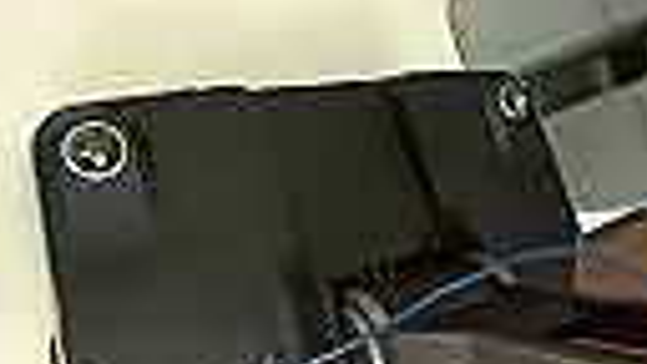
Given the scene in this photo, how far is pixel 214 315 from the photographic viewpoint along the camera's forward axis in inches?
17.25

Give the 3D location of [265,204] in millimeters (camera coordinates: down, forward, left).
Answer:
(24, 477, 60)

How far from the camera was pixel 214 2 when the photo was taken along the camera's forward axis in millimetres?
818

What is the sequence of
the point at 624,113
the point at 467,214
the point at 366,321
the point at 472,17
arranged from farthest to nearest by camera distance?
the point at 472,17
the point at 624,113
the point at 467,214
the point at 366,321

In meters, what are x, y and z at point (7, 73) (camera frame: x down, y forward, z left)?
(-0.156, 0.672, 0.452)

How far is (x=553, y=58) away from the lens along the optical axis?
0.82m

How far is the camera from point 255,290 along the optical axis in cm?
45.1

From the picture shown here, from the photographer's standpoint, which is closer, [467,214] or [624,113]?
[467,214]

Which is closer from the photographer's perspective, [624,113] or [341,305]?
[341,305]

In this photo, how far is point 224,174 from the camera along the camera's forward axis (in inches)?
18.68

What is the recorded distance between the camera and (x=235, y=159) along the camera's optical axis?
1.579 feet

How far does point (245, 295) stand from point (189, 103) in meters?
0.20

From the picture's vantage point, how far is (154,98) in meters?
0.47

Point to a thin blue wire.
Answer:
(447,285)

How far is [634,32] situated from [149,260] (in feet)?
2.55

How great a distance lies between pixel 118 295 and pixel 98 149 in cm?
13.7

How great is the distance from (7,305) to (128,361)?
0.32m

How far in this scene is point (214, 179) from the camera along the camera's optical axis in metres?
0.47
